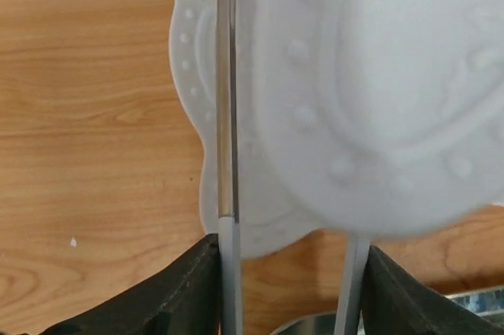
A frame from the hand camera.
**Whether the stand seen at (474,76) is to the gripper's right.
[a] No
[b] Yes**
[b] Yes

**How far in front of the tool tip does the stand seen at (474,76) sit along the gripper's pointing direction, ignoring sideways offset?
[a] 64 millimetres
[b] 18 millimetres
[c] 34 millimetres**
[a] 64 millimetres

